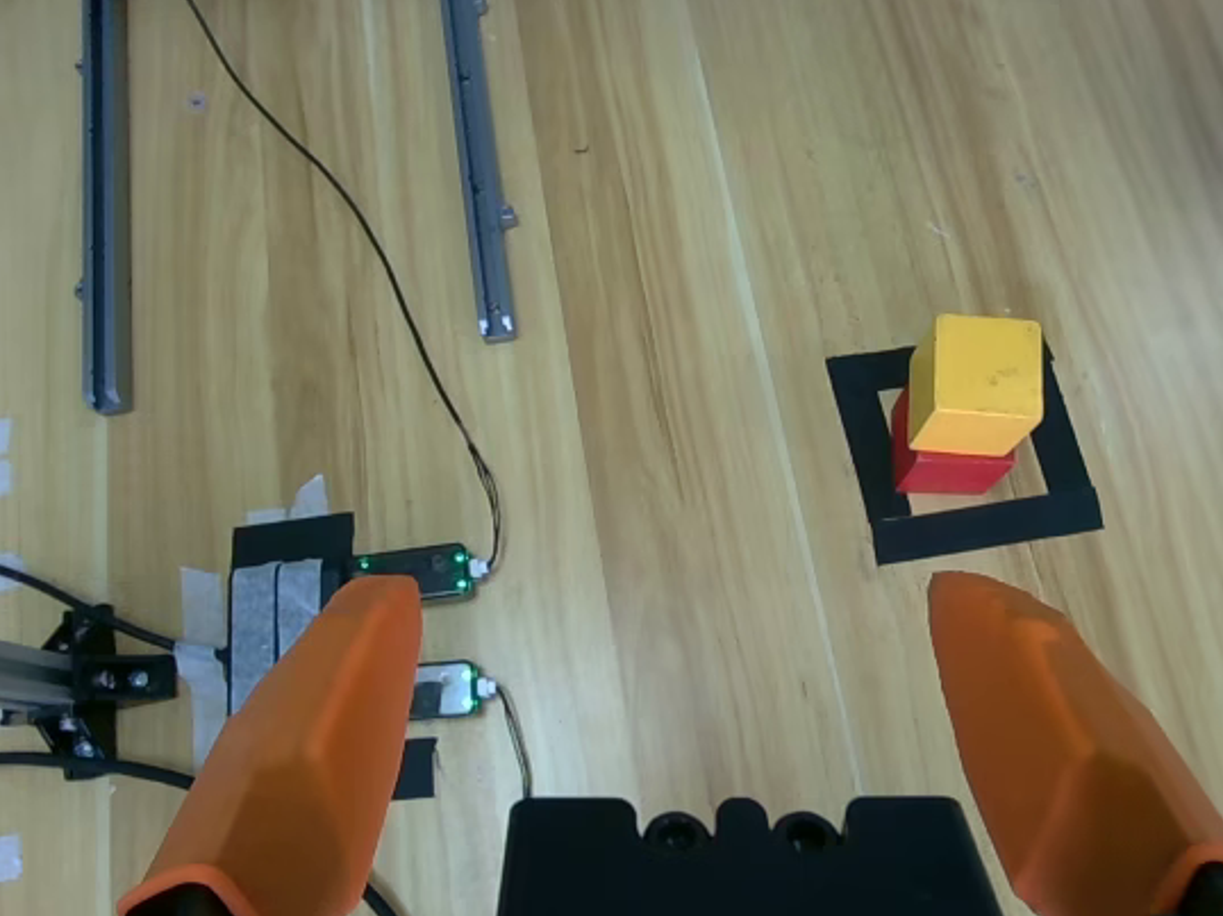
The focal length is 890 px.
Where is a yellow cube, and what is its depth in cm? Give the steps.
Position in the image: (976, 376)
Edges: (974, 453), (978, 319)
Apparent size = √((978 − 974)² + (453 − 319)²) = 134 px
Physical size ≈ 5.1 cm
Depth = focal length × physical size / apparent size = 890 × 5.1 / 134 = 33.9 cm
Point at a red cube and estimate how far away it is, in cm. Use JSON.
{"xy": [921, 473], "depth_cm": 37.8}
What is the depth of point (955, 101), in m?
0.452
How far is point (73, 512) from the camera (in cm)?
41.3
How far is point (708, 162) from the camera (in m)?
0.448
